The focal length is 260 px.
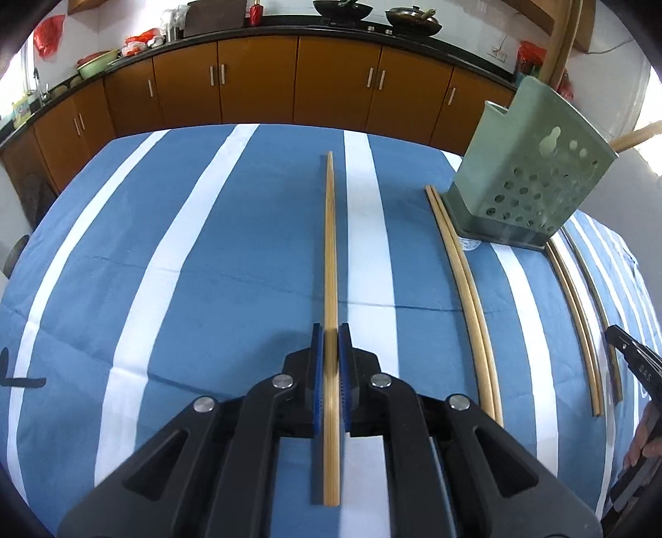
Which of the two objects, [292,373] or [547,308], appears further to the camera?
[547,308]

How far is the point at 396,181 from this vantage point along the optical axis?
225 mm

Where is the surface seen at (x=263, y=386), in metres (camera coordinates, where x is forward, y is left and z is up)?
(0.072, 0.021, -0.036)

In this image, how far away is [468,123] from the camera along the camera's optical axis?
3.646 feet

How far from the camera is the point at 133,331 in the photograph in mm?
113

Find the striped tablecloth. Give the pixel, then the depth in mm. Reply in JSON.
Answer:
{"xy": [165, 269], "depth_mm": 141}

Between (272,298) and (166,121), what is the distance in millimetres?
1513

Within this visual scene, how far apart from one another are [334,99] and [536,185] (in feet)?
3.989

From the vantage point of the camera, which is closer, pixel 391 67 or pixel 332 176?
pixel 332 176

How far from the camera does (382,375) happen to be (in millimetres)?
78

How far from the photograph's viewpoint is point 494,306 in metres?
0.156

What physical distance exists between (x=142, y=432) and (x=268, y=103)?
1.359m

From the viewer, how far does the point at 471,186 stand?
6.93 inches

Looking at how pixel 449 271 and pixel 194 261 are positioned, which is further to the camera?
pixel 449 271

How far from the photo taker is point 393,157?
0.837 ft

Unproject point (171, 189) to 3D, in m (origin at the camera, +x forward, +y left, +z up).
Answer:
(0.187, 0.143, 0.073)

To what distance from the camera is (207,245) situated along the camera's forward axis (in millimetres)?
157

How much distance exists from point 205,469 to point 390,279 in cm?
14.2
